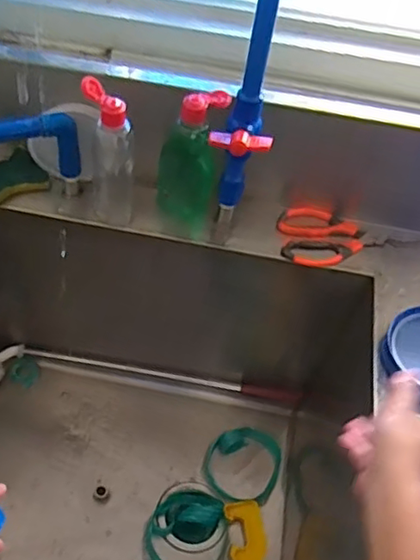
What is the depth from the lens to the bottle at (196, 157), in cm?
69.9
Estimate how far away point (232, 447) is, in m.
0.951
